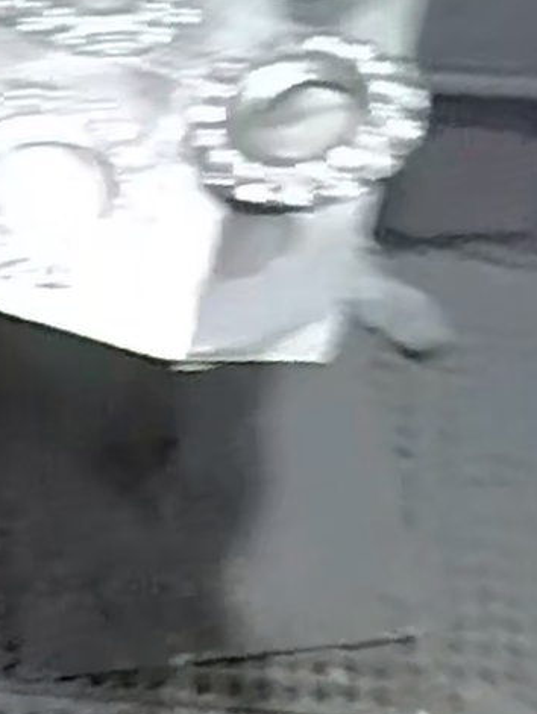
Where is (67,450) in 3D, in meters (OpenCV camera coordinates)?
(-0.246, 0.115, 1.476)

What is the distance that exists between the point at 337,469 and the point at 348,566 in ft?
0.417

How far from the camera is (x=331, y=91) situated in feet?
3.045

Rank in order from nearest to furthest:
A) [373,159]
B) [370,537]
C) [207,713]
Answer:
[373,159], [207,713], [370,537]

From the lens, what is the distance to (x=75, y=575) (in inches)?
56.65

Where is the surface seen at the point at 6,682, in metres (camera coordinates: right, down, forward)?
(-0.310, 0.386, 1.395)

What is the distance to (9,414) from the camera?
1482mm

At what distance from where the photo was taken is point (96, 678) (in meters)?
1.403

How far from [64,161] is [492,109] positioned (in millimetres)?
884

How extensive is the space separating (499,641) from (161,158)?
2.832ft

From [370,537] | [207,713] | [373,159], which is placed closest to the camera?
[373,159]

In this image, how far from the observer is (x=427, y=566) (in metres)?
1.549

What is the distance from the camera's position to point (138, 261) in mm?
877

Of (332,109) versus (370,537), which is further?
(370,537)

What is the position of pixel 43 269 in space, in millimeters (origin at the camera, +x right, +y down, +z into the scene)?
(-158, -61, 854)

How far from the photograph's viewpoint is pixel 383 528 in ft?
5.125

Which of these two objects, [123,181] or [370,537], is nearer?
[123,181]

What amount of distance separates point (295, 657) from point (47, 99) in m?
0.818

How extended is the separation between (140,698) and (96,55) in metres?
0.771

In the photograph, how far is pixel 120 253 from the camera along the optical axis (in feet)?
2.878

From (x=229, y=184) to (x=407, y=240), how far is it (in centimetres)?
87.0

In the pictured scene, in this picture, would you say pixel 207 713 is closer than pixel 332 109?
No

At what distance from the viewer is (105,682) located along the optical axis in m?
1.403
